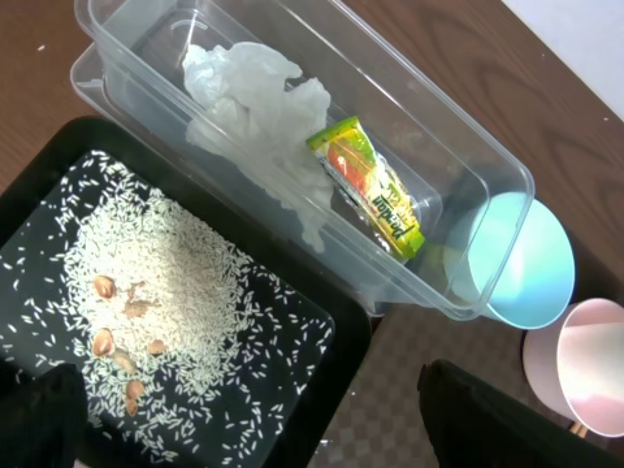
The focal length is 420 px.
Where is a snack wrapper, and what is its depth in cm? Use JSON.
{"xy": [367, 180], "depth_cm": 36.2}
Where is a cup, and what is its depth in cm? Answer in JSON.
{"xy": [612, 417], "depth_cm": 37.7}
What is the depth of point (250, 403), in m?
0.324
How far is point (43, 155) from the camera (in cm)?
27.7
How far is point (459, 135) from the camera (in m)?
0.319
